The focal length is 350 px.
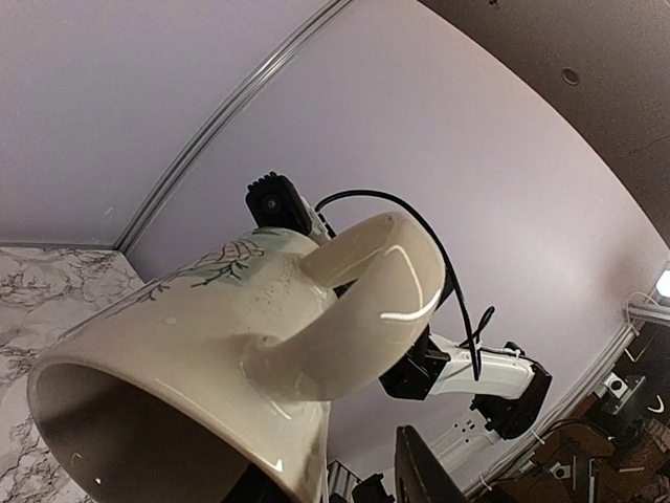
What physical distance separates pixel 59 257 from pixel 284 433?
0.70m

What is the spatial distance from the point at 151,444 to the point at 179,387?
0.261 ft

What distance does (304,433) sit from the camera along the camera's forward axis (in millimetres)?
81

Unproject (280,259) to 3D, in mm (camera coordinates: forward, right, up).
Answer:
(146, -26, 0)

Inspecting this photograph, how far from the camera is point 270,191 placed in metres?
0.26

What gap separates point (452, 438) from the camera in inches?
18.70

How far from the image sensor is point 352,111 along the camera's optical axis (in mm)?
719

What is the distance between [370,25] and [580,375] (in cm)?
95.1

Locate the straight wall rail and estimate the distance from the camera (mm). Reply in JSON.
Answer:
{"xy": [209, 134], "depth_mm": 741}

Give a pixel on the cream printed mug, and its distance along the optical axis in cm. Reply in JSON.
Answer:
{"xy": [188, 326], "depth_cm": 7.8}

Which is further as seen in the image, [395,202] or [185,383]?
[395,202]

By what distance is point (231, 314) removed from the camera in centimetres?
9.1

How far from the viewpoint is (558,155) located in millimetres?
660

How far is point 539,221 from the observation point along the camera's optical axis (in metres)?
0.67

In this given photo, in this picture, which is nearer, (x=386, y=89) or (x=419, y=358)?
(x=419, y=358)

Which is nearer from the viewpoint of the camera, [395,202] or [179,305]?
[179,305]

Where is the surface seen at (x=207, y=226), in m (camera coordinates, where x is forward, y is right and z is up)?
(0.759, -0.303, 0.071)

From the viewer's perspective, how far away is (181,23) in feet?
1.52

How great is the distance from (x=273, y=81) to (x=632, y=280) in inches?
37.99
